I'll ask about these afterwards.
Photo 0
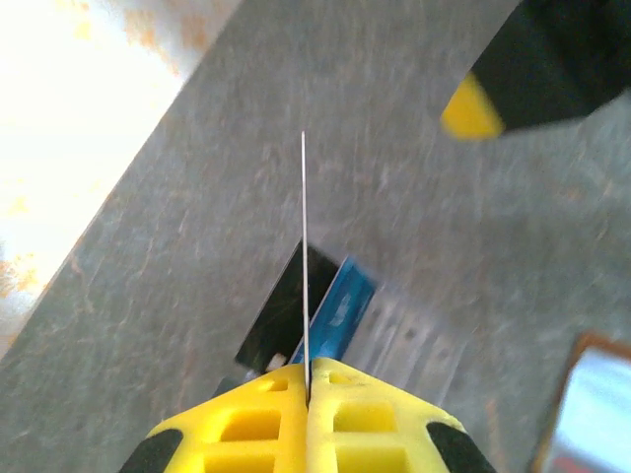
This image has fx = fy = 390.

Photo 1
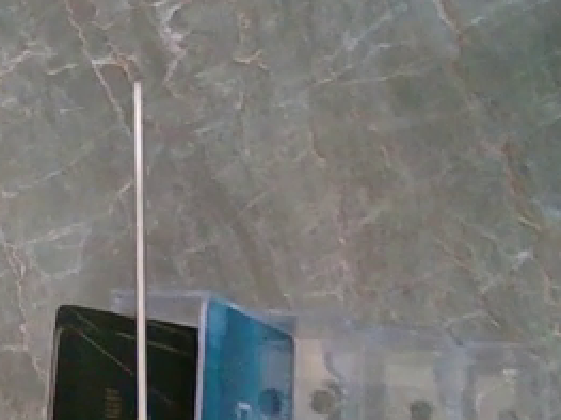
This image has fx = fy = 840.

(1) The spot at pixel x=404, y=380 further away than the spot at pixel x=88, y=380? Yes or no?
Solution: Yes.
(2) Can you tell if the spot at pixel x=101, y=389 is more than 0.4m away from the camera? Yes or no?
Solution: No.
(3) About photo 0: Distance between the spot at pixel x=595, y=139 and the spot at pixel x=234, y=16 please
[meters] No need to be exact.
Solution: Approx. 0.58m.
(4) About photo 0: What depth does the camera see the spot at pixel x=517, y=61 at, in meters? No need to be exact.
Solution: Approx. 0.18m.
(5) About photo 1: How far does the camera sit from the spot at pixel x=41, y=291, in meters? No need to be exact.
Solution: Approx. 0.30m.
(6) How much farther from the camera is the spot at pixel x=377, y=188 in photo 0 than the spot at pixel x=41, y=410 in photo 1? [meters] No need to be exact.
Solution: 0.11m.
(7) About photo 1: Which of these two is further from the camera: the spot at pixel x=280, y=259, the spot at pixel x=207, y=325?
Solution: The spot at pixel x=280, y=259.
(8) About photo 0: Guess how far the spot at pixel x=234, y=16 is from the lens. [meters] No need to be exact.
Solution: Approx. 0.66m.
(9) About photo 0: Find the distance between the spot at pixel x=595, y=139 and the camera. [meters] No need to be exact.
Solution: Approx. 0.34m.
